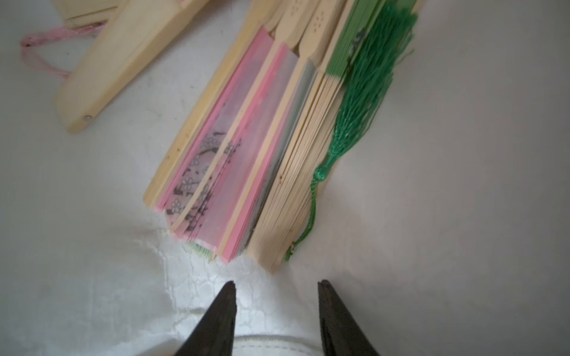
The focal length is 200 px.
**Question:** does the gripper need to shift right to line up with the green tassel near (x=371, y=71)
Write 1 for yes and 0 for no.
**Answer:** 1

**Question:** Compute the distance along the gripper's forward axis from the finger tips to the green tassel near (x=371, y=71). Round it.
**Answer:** 5 centimetres

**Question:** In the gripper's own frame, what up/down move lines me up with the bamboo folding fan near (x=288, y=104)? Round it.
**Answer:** up by 7 centimetres

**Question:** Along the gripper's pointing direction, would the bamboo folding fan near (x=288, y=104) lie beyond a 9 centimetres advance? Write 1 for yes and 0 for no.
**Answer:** 0

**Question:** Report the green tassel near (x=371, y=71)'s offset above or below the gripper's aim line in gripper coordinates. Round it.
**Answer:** up by 9 centimetres

